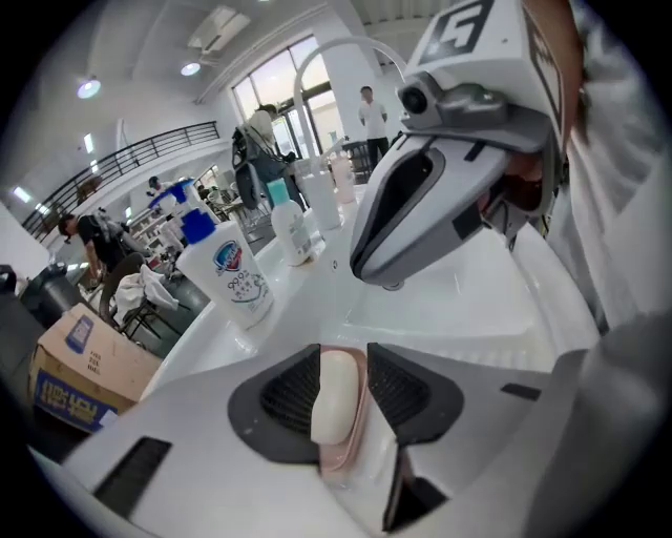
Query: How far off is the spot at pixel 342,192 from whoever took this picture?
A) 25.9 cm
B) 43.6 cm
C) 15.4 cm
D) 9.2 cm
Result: B)
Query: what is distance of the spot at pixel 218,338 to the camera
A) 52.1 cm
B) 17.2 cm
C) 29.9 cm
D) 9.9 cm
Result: B)
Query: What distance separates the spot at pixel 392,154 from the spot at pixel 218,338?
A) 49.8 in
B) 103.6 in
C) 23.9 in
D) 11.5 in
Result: D)
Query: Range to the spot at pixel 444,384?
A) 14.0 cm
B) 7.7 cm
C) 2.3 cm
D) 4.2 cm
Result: D)
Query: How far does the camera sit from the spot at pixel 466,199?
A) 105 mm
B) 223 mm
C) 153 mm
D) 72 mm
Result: D)
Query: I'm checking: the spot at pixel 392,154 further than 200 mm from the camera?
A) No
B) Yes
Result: A)
